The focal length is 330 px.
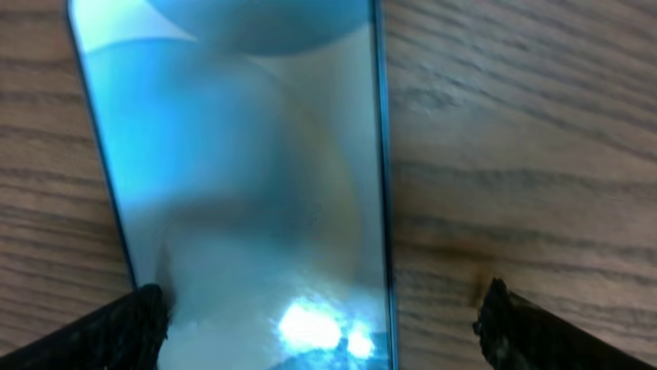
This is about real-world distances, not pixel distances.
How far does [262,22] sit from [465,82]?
5.4 cm

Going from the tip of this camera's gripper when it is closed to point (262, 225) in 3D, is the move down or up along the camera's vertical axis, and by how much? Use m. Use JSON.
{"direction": "up", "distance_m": 0.023}

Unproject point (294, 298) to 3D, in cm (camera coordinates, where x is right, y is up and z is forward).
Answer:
(-1.0, -3.1, 9.4)

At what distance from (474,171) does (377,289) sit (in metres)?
0.04

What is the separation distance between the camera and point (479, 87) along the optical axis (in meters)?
0.09

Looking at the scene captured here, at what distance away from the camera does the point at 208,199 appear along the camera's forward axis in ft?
0.29

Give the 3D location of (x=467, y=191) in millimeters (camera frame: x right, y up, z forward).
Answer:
(40, -2, 96)

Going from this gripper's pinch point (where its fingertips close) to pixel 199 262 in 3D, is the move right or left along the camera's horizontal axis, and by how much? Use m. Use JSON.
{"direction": "left", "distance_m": 0.035}

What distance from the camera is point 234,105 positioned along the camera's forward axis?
83 millimetres

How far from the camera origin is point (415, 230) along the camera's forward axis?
0.324ft

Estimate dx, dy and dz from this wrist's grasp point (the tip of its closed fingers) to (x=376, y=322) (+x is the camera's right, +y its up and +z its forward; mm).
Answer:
(15, -6, 1)

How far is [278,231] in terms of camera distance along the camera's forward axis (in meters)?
0.09

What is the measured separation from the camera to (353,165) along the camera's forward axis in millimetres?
87

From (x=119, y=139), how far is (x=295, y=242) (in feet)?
0.17

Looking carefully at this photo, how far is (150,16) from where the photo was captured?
0.264ft

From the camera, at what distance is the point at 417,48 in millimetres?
87

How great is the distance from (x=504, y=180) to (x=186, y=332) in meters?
0.10

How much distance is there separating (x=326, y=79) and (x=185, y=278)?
0.221 ft

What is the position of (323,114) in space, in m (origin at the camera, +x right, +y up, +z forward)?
(-0.001, 0.018, 0.083)

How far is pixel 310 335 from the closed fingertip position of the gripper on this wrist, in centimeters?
1.0

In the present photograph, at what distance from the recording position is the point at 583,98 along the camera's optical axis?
89mm

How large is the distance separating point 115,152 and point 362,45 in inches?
2.75
